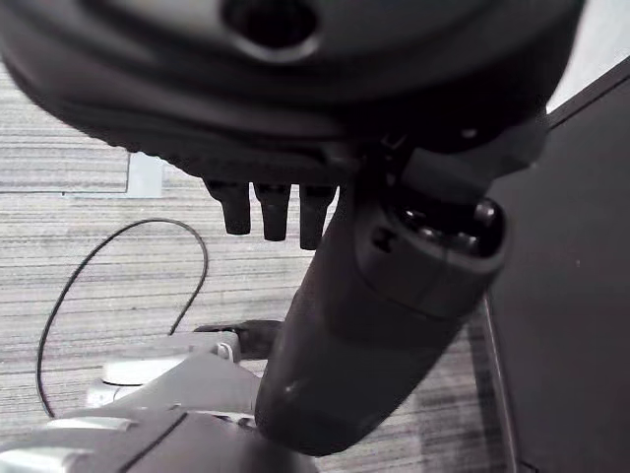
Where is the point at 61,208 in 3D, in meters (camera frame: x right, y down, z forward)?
(-0.521, -0.078, 0.609)

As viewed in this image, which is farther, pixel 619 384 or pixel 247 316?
pixel 247 316

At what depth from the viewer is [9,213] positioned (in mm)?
590

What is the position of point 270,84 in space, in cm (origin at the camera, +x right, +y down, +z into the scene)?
(-0.7, -2.5, 4.6)

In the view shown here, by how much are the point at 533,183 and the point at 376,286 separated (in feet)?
1.080

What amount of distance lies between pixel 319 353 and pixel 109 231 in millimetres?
672

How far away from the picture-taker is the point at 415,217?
6.3cm

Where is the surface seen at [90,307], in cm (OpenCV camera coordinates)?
(-43.8, 12.0, 57.8)

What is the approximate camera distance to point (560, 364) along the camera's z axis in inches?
11.40

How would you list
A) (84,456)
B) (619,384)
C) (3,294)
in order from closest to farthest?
(84,456), (619,384), (3,294)

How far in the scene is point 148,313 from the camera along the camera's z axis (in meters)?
0.592

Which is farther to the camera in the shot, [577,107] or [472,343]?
[472,343]

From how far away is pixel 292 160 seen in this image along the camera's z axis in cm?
6.5

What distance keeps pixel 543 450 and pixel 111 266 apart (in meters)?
0.740

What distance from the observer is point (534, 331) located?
12.47 inches

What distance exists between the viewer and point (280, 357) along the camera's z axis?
12.3 cm

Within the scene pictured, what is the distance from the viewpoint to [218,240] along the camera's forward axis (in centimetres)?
64.4

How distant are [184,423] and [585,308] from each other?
33.0cm

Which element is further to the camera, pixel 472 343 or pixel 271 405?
pixel 472 343

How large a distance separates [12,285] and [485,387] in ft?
3.240

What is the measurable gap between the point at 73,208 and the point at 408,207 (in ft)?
2.492

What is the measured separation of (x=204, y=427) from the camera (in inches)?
5.79

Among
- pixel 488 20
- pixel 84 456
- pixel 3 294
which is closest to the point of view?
pixel 488 20
